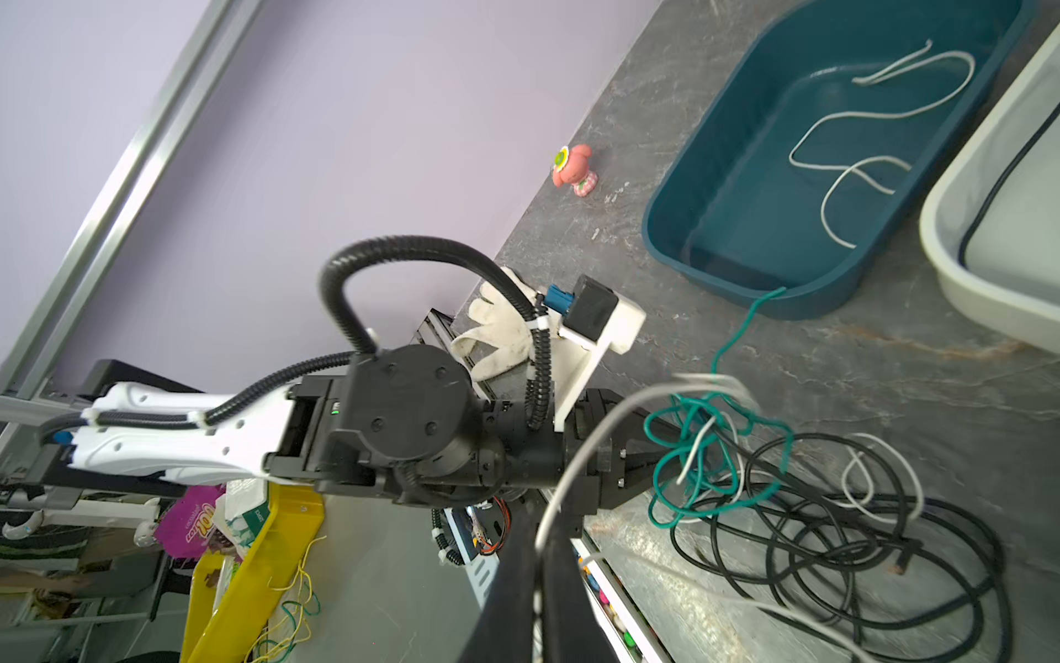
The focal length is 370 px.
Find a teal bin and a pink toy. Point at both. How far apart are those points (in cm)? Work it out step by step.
Teal bin: pixel (730, 224), depth ≈ 34.5 cm
Pink toy: pixel (572, 171), depth ≈ 47.4 cm
Gap across the image ≈ 16.4 cm
Depth gap = 47.4 - 34.5 = 12.9 cm
Distance = √(gap across the image² + depth gap²) = √(16.4² + 12.9²) = 20.9 cm
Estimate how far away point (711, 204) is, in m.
0.363
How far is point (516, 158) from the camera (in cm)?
61.2
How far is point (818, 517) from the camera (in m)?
0.234
